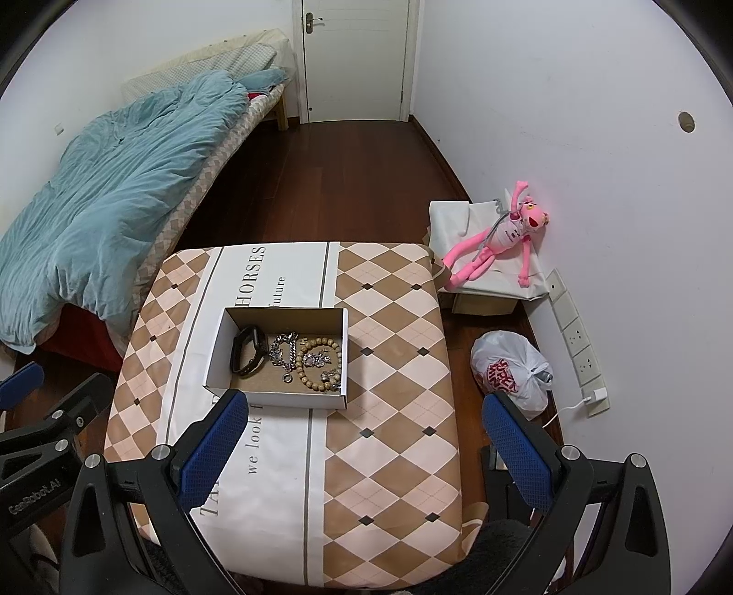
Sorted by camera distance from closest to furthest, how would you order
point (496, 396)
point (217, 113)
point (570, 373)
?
point (496, 396) → point (570, 373) → point (217, 113)

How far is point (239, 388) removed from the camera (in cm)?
37.0

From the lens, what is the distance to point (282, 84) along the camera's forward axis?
141.5 centimetres

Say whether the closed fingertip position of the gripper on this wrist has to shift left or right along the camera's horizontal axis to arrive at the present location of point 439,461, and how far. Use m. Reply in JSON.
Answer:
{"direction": "right", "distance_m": 0.097}

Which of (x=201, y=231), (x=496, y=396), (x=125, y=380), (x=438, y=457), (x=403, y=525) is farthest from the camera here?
(x=201, y=231)

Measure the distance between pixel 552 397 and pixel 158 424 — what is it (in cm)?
100.2

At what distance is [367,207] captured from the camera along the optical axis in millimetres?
1302

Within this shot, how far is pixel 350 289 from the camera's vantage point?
47.1 cm

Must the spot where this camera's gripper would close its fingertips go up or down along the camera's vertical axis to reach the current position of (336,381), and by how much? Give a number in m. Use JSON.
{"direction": "down", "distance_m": 0.058}

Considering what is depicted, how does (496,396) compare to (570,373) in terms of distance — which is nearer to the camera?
(496,396)

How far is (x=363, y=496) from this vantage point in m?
0.298

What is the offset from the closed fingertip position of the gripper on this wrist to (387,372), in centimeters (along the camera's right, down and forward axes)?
(3.2, 5.0, 26.4)

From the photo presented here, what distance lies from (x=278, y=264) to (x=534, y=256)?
0.762m

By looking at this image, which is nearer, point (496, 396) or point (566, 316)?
point (496, 396)

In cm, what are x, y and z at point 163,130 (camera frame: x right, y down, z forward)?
(-81.2, -73.4, 74.7)

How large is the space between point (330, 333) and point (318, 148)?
5.671 feet

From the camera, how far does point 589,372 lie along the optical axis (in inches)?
21.88

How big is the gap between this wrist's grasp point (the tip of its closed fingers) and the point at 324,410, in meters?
0.257

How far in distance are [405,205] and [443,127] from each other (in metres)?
0.663

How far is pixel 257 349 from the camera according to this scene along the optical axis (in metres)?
0.376

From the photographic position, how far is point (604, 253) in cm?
49.0

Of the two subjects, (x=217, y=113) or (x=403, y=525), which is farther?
(x=217, y=113)

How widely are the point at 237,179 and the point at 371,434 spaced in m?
1.679

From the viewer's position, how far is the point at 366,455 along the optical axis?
0.329 metres

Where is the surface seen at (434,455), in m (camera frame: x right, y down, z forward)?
(0.092, 0.188, 0.327)

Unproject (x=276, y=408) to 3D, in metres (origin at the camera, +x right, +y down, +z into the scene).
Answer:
(-0.121, 0.133, 0.360)

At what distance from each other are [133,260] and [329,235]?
84.5 centimetres
